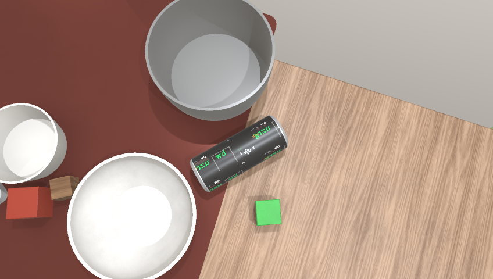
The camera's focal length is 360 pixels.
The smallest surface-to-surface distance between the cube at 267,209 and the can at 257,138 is 4 centimeters.
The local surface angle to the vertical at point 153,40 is 1 degree.
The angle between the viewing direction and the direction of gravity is 11 degrees.
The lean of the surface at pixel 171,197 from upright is 55 degrees.
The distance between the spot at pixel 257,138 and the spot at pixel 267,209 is 10 centimeters.
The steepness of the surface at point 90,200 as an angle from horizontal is 48 degrees.
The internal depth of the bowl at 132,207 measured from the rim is 4 centimeters.
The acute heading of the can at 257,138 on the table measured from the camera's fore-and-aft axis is 59 degrees.
